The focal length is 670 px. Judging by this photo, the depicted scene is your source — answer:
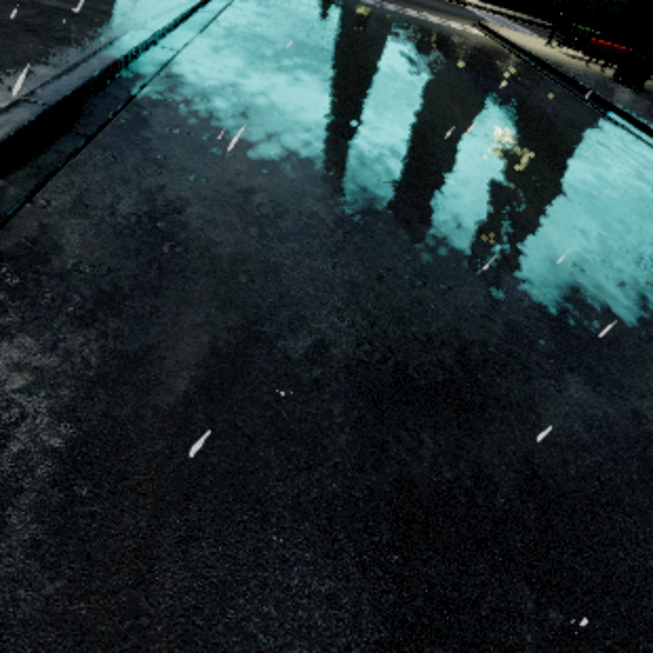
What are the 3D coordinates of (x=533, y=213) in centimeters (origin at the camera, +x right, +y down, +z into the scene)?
(274, -150, 867)

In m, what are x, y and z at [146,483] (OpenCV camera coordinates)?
(-0.87, 0.75, 3.40)

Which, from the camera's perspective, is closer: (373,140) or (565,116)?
(373,140)

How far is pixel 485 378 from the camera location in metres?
4.99

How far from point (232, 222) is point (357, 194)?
196 centimetres

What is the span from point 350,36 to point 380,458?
16.9 meters

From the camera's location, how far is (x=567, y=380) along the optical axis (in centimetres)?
527

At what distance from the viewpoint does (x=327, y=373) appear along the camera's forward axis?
454 centimetres

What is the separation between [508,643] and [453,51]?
21454 mm

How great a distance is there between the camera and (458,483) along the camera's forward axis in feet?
13.0

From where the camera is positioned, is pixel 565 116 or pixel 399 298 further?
pixel 565 116

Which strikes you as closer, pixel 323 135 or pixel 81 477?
pixel 81 477

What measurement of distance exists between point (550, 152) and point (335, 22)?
10994 millimetres

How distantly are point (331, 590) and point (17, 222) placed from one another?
12.2 ft

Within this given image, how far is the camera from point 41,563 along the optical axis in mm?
2921

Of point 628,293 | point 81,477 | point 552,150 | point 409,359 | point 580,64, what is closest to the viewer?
point 81,477

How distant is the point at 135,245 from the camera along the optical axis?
534cm

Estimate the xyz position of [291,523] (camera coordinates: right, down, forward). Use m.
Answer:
(-0.16, 0.95, 3.42)

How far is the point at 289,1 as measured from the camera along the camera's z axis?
21852mm

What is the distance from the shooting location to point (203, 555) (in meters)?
3.15

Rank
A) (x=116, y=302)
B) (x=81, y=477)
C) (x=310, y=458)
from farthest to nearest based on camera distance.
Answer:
(x=116, y=302)
(x=310, y=458)
(x=81, y=477)

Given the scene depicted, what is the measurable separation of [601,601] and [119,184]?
200 inches

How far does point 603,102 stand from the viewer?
18.8 m
